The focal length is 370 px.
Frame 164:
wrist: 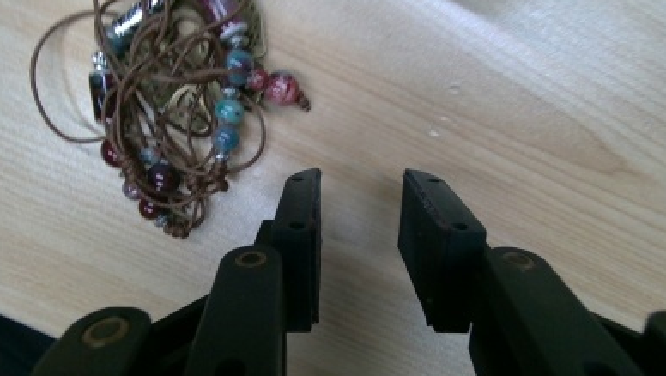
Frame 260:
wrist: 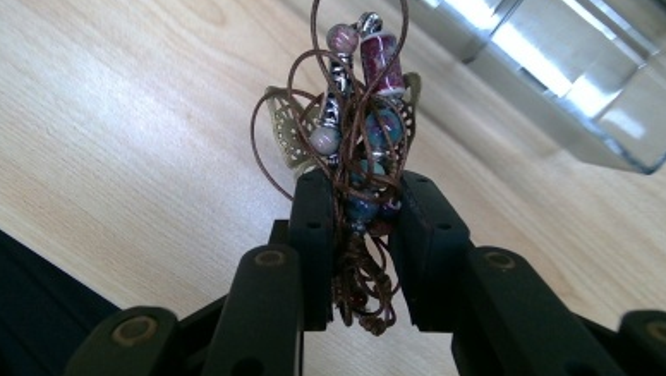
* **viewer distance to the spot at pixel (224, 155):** 0.160m.
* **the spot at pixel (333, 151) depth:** 0.098m.
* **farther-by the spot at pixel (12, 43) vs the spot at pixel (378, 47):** 0.059m.
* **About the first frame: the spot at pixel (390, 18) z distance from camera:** 0.107m.
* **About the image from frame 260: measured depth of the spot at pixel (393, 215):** 0.096m.
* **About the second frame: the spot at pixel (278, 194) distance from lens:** 0.163m.
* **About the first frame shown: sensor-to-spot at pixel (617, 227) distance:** 0.116m.
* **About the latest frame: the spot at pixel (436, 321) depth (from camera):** 0.080m.
